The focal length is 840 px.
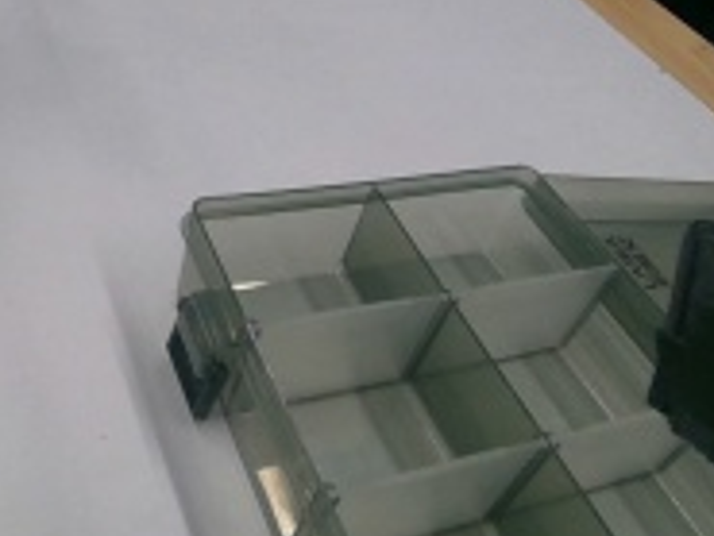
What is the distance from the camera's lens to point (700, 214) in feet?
1.235

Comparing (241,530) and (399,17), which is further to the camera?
(399,17)

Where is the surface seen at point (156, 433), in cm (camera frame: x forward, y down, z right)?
(23.7, 4.7, -5.7)

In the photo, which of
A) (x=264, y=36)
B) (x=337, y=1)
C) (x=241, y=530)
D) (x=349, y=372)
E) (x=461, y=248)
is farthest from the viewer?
(x=337, y=1)

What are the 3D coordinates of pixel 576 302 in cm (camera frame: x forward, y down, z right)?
(28.7, 1.0, 6.7)

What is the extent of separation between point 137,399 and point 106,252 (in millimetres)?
59

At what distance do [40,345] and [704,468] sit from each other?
0.201m

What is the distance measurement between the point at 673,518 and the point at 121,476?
0.532 feet

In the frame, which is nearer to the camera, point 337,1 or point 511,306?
point 511,306

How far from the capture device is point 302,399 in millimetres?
259

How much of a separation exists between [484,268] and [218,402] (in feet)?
0.404

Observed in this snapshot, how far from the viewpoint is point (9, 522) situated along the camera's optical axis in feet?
0.677

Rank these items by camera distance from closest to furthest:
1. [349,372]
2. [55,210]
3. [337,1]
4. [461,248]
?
[349,372]
[55,210]
[461,248]
[337,1]

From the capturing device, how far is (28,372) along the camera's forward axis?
0.236 m

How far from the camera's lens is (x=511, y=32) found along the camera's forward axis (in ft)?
1.546

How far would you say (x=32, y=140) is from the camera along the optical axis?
302mm

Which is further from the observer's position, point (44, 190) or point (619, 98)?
point (619, 98)

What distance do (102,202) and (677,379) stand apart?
0.238 metres

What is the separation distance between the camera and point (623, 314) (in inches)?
11.16

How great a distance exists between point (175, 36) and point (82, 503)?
235 millimetres

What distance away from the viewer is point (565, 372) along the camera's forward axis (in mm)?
304

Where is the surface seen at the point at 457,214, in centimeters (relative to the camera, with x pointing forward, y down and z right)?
(30.7, -2.0, 3.4)

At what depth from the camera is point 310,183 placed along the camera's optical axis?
33.6cm
